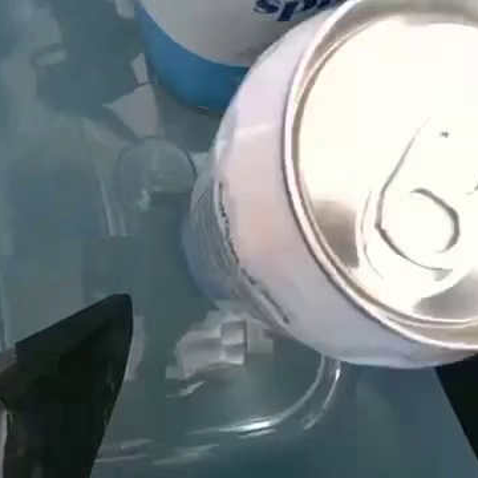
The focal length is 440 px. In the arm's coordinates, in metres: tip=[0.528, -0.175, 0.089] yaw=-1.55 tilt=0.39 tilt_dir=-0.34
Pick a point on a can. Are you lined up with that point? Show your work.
Can: pixel (405, 225)
Spot straight below the gripper: (277, 314)
Gap right in the picture ≈ 0.006 m
Gap up in the picture ≈ 0.020 m
Picture right, in the arm's axes = (cos(yaw), sin(yaw)) = (cos(-1.55), sin(-1.55)) = (0.021, -1.000)
Picture up, in the arm's axes = (-sin(yaw), cos(yaw)) = (1.000, 0.021)
Move = gap right × picture right + gap up × picture up = 0.006 × (0.021, -1.000) + 0.020 × (1.000, 0.021) = (0.020, -0.006) m
New position = tip + move = (0.528, -0.175) + (0.020, -0.006) = (0.548, -0.181) m
Length of the move = √(0.020² + (-0.006)²) = 0.021 m
Lined up (within 0.02 m)? 0.021 ≥ 0.02, so no
